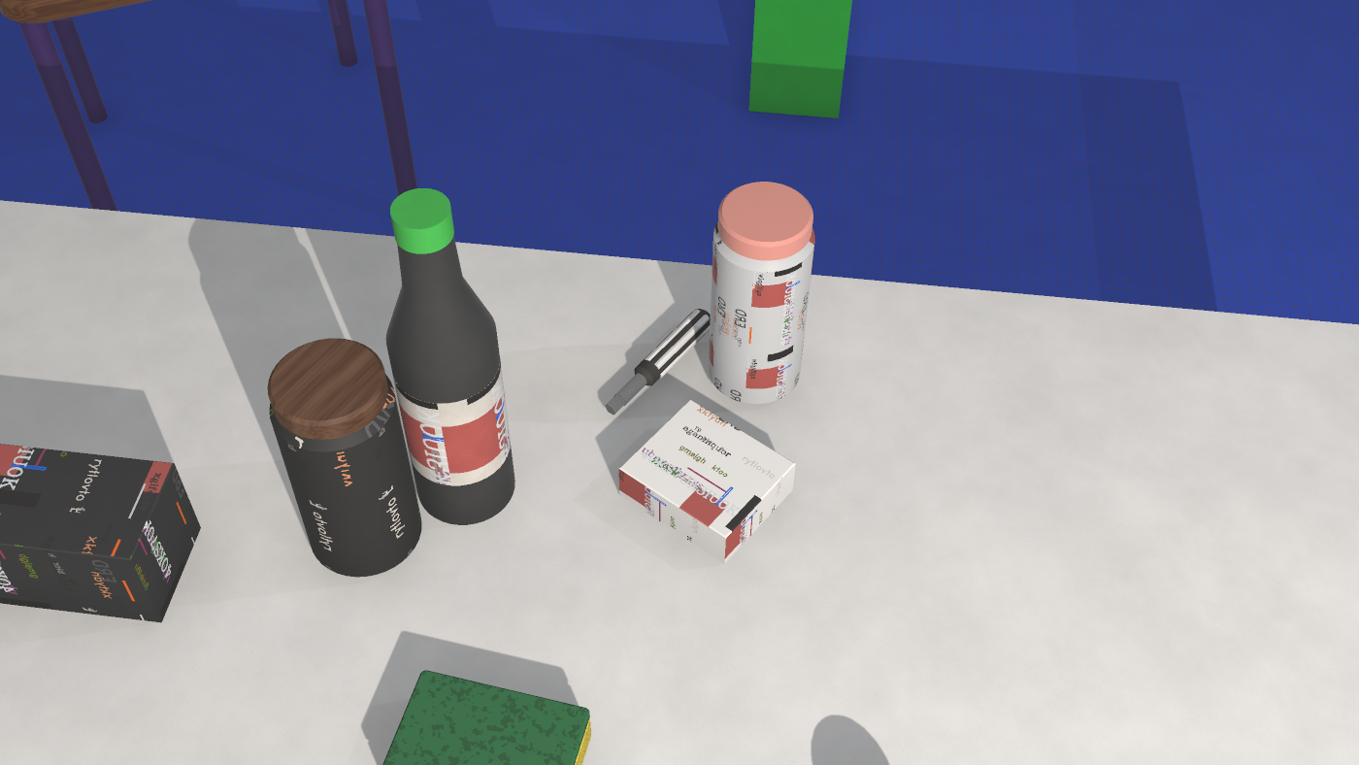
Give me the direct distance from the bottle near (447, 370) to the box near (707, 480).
I'd say 18.1 centimeters.
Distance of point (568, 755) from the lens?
75.8 centimeters from the camera.
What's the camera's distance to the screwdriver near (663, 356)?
Approximately 95.4 centimeters.
